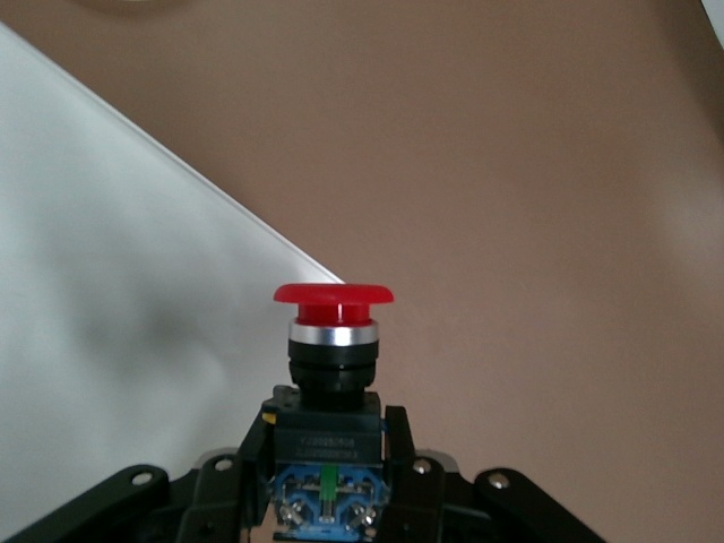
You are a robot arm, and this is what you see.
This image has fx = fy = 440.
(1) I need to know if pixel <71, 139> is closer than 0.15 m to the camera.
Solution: no
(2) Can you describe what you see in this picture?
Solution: Black gripper fingers hold a push-button switch with a red mushroom-shaped top, a silver ring and a blue base, in front of a plain brown surface and a pale whitish one.
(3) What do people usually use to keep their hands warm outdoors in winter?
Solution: Gloves or mittens
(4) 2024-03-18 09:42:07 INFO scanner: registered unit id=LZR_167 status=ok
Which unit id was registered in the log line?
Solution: LZR_167
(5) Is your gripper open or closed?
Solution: Closed around an object
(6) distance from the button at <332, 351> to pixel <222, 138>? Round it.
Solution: 0.29 m
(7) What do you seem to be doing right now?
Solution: Holding an emergency-stop style button
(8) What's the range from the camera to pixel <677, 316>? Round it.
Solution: 0.41 m
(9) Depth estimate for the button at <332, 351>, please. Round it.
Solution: 0.14 m
